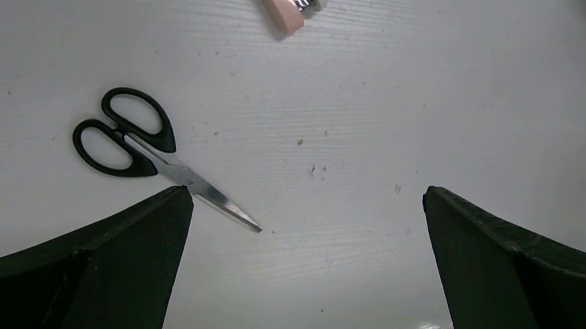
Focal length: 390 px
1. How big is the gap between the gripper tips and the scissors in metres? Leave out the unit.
0.187
